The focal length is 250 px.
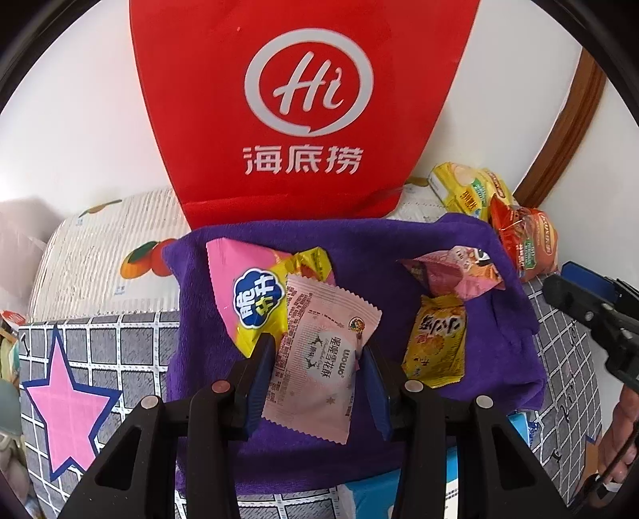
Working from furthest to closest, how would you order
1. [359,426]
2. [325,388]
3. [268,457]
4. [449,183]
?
[449,183], [359,426], [268,457], [325,388]

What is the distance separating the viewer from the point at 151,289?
0.202m

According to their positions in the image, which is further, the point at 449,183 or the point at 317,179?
the point at 449,183

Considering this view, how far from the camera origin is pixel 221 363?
0.164 metres

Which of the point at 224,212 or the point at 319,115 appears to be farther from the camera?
the point at 224,212

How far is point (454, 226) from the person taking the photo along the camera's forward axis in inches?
9.69

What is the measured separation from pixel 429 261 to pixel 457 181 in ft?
0.560

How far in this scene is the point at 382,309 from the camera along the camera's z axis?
214mm

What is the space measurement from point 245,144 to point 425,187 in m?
0.286

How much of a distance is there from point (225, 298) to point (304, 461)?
13.1cm

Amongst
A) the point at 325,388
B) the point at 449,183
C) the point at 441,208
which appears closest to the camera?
the point at 325,388

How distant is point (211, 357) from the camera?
161 millimetres

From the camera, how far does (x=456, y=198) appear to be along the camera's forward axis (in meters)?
0.285

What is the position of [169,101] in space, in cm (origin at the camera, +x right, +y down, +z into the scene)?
(-9.5, -11.5, 10.8)

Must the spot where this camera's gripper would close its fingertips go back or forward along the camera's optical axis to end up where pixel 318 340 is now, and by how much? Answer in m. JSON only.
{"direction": "back", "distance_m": 0.022}

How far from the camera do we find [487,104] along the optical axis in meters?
0.240

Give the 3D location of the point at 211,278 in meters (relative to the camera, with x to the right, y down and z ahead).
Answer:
(-0.075, 0.001, 0.168)

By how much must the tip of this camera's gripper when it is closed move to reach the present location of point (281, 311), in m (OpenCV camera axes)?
(-0.020, -0.014, 0.017)

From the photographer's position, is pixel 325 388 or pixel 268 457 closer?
pixel 325 388

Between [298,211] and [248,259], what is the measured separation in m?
0.088

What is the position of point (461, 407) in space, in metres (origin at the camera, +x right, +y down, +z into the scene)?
(0.052, 0.047, 0.067)

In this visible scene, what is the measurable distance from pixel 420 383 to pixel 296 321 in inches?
2.42

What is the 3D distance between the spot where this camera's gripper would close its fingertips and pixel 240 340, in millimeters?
56

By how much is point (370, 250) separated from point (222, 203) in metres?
0.145

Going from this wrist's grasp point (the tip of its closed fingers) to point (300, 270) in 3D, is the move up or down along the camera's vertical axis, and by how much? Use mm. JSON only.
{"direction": "up", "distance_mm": 39}

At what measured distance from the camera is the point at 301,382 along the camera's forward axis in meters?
0.103

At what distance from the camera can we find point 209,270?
184 millimetres
